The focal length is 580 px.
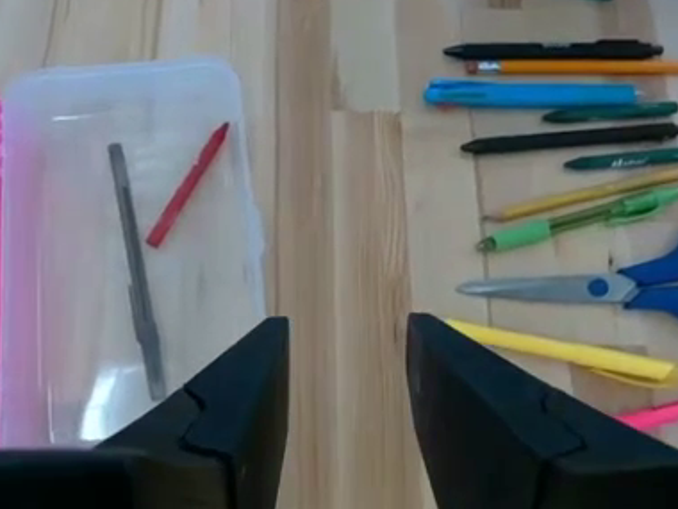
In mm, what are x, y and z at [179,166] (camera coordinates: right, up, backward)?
(-97, 53, -342)

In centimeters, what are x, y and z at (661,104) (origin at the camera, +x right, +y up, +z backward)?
(20.6, 9.6, -38.2)

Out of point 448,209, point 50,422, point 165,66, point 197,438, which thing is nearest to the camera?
point 197,438

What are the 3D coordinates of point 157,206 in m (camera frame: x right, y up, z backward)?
(-0.107, 0.028, -0.334)

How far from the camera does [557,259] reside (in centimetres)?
35.1

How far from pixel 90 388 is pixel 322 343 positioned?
0.128m

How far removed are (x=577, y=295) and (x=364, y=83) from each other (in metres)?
0.183

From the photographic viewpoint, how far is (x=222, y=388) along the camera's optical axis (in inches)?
2.92

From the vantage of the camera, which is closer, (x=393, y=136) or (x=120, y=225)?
(x=120, y=225)

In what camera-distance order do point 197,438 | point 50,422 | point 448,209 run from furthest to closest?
point 448,209, point 50,422, point 197,438

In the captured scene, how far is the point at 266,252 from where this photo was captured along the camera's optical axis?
1.104 feet

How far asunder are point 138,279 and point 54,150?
0.315ft

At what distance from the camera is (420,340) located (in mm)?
97

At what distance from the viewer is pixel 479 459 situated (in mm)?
75

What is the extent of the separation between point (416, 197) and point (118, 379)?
0.201 m

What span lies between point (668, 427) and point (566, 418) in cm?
31.4

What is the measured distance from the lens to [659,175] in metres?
0.368

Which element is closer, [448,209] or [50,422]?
[50,422]

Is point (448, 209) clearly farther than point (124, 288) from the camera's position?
Yes

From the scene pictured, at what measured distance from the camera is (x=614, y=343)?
13.41 inches

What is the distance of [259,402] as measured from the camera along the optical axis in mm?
72

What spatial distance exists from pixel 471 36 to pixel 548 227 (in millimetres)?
139

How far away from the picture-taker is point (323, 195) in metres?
0.349
